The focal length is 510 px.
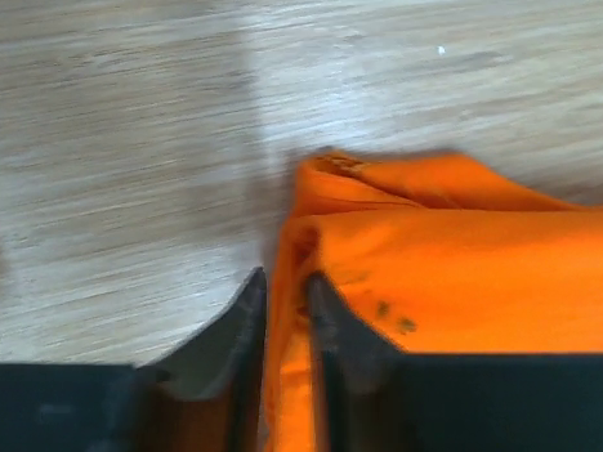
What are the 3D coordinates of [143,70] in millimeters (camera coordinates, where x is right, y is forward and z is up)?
(-43, 138, 43)

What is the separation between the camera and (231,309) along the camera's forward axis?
0.368 ft

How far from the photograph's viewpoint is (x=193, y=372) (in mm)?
77

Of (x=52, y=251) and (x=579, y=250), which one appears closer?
(x=52, y=251)

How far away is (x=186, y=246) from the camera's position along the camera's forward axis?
0.161 m

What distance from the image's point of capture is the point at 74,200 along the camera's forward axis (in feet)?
0.476

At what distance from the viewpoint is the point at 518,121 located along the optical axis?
0.181 metres

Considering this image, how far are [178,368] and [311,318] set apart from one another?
3.9 centimetres

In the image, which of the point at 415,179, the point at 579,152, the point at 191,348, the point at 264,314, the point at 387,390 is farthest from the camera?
the point at 579,152

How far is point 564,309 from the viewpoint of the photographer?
7.87 inches

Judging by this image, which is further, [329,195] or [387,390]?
[329,195]

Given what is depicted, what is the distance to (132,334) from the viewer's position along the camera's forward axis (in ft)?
0.545

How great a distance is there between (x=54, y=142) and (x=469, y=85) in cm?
13.1

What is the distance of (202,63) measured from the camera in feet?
0.466

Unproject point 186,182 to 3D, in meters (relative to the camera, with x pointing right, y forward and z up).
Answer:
(-0.035, 0.153, 0.013)

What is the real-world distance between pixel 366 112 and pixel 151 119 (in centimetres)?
6.7

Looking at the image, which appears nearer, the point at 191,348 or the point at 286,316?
the point at 191,348

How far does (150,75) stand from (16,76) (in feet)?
0.110

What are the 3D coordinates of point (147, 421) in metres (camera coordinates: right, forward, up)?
(-0.012, 0.038, -0.015)

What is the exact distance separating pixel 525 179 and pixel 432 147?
1.76 inches

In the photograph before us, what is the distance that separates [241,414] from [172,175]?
0.311 ft

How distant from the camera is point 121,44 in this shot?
0.440ft

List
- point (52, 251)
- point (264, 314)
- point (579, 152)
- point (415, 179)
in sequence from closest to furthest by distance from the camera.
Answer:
point (264, 314)
point (52, 251)
point (415, 179)
point (579, 152)
